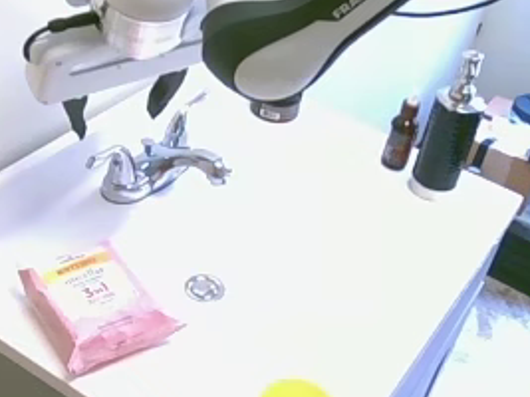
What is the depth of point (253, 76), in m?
0.590
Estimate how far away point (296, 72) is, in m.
0.592
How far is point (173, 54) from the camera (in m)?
0.760
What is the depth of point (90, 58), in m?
0.703
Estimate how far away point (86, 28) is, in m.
0.686
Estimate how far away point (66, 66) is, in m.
0.697
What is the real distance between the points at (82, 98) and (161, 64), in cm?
8.4
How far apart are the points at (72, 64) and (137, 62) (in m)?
0.068
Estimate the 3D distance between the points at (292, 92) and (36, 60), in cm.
24.1
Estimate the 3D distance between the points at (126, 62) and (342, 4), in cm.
26.0
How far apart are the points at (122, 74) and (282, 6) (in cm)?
23.9
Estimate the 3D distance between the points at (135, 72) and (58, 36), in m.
0.098
